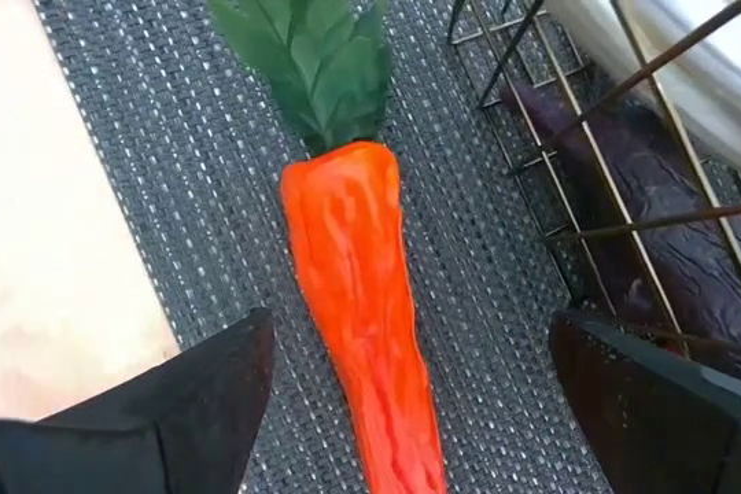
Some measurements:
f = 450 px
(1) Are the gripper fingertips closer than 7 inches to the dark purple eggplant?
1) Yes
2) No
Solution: 1
